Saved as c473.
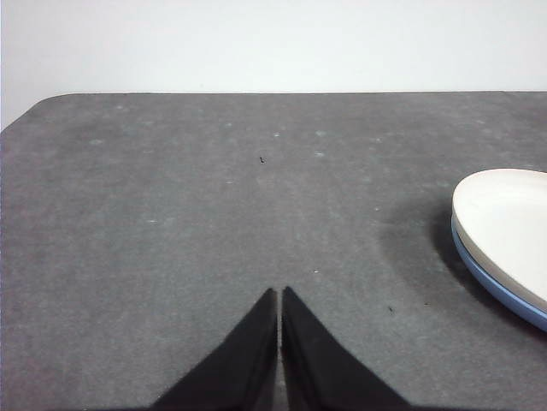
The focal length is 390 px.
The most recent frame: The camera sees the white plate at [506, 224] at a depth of 14.4 in.
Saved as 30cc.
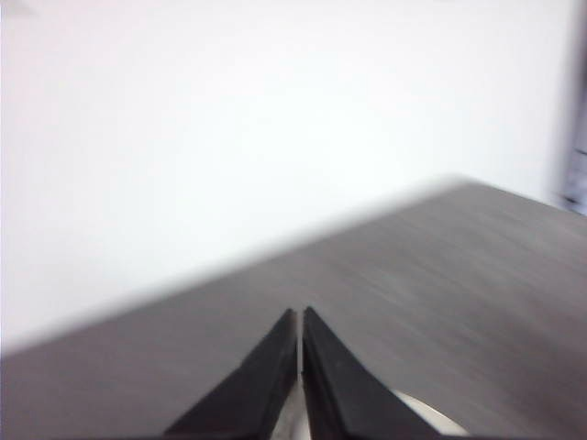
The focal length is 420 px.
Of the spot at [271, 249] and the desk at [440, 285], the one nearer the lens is the desk at [440, 285].
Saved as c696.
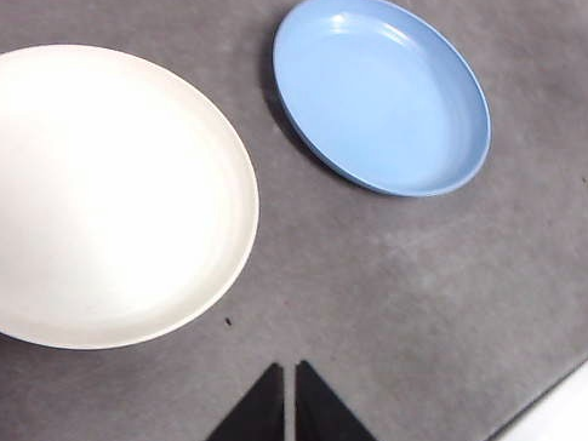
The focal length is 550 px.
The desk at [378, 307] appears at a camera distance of 15.6 in.
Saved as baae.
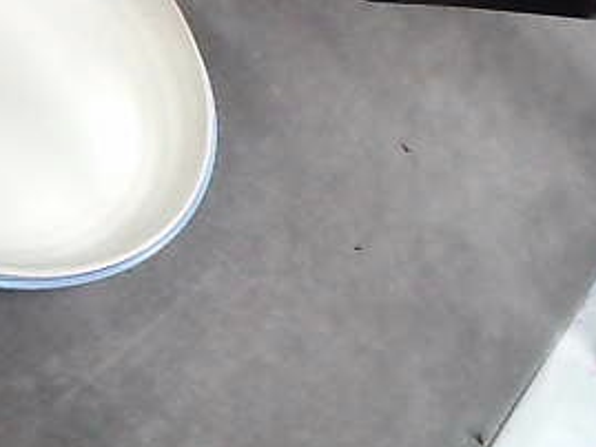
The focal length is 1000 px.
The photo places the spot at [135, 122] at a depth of 17.6 in.
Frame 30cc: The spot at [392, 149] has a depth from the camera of 38.7 in.
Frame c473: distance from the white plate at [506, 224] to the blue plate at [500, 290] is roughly 4.7 in
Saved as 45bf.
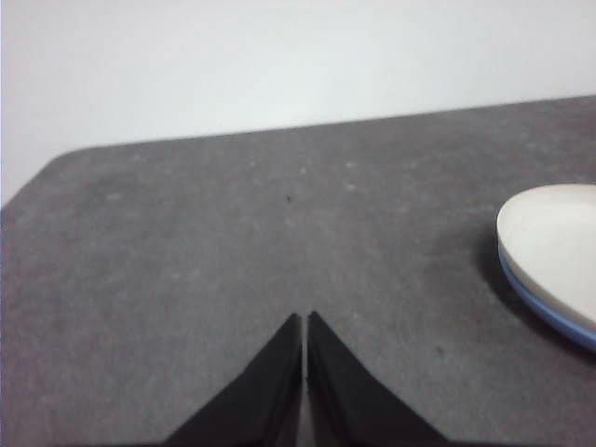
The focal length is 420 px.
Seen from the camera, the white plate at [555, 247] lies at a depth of 14.2 in.
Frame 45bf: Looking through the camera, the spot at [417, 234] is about 16.1 in away.
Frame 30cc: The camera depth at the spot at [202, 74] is 26.3 in.
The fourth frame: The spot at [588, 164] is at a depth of 24.5 in.
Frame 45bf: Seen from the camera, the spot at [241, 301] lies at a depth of 13.4 in.
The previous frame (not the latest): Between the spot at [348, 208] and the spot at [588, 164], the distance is 7.7 in.
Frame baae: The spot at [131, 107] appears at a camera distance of 17.8 in.
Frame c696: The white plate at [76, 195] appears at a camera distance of 13.5 in.
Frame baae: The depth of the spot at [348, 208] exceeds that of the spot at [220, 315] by 2.8 in.
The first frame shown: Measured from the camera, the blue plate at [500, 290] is 10.6 in away.
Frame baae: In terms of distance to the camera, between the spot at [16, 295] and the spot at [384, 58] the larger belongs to the spot at [384, 58].
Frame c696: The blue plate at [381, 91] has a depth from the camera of 19.3 in.
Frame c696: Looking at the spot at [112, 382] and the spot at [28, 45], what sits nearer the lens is the spot at [112, 382].
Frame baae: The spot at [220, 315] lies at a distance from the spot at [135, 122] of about 3.7 in.
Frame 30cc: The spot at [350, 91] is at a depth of 33.4 in.
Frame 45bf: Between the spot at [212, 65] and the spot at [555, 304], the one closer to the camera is the spot at [555, 304].
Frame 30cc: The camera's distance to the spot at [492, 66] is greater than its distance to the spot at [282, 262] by 8.0 in.
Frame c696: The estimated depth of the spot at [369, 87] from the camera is 19.1 in.
